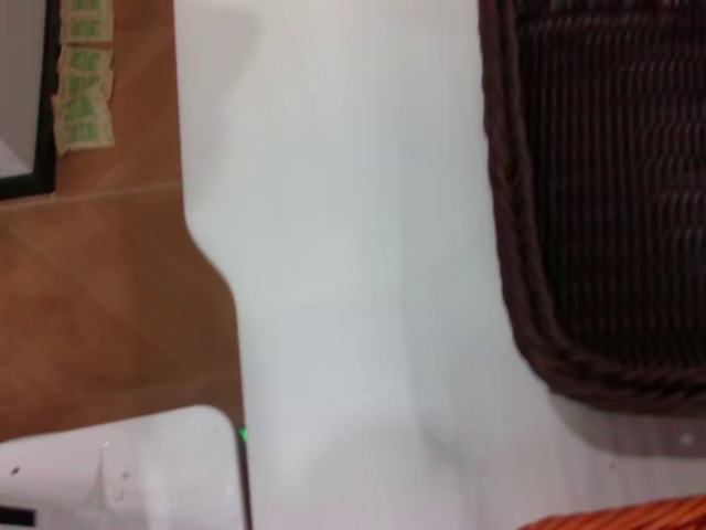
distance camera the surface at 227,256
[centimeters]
36 centimeters.
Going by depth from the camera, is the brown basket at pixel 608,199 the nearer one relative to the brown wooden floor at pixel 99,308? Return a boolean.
True
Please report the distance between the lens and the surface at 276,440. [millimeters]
319 millimeters.
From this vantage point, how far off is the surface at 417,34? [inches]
16 inches.
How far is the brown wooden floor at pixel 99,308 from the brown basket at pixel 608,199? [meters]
1.00 meters.
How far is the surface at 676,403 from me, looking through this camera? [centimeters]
22 centimeters.
